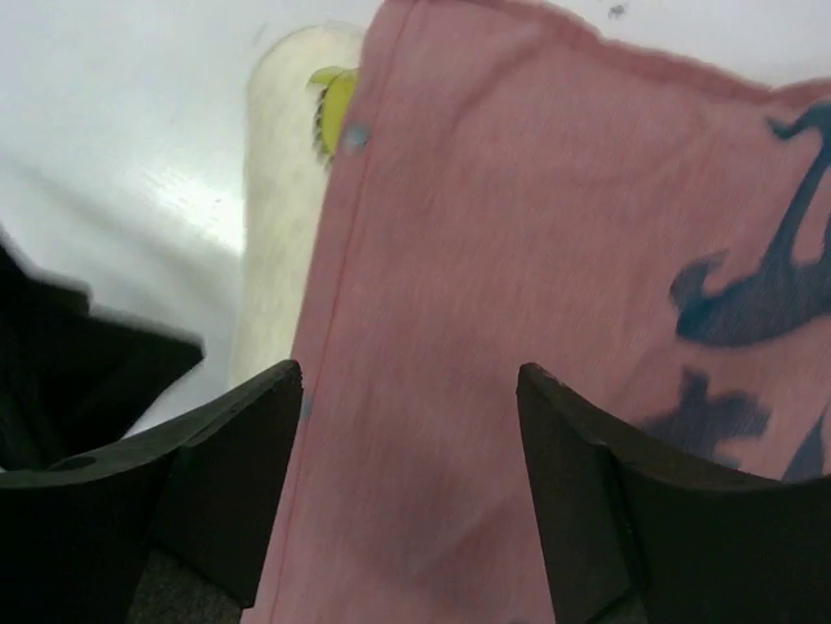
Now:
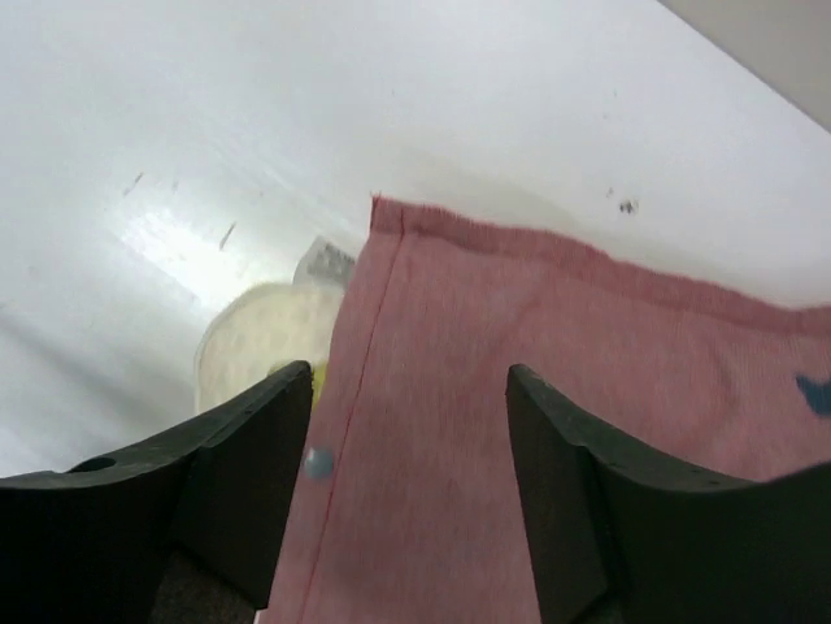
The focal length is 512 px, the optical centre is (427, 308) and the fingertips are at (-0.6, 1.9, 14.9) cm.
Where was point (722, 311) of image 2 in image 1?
[703, 84]
